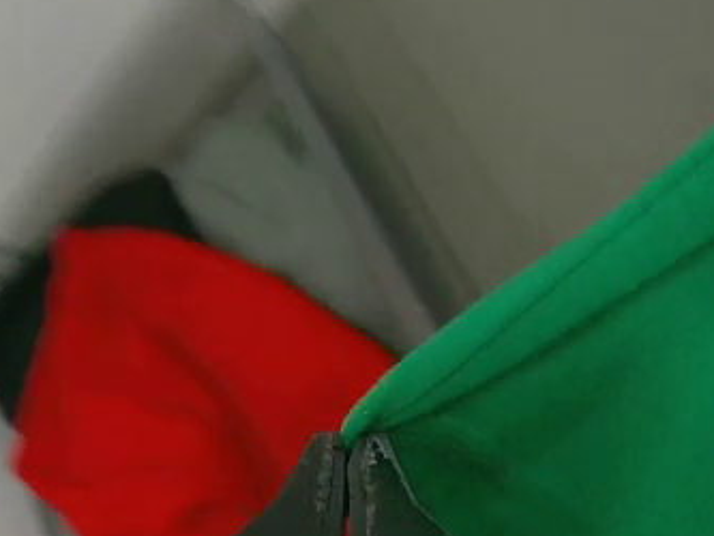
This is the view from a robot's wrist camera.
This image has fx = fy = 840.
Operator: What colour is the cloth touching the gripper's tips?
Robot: Green
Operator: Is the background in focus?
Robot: No, the background is blurry.
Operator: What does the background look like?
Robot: It is made up of plain, pale grey and beige surfaces with a narrow grey strip running diagonally.
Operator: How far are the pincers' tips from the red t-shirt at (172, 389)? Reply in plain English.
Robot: About 317 mm.
